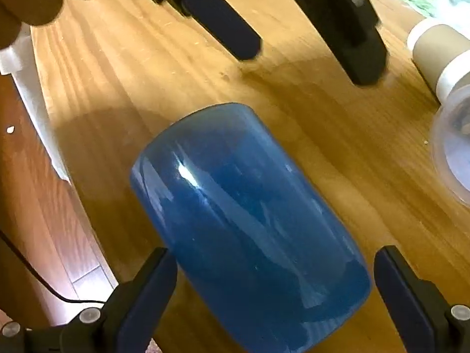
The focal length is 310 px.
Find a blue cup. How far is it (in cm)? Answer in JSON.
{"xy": [248, 229], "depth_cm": 10.4}
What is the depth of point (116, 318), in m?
0.07
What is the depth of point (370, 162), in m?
0.20
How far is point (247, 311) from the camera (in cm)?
9.9
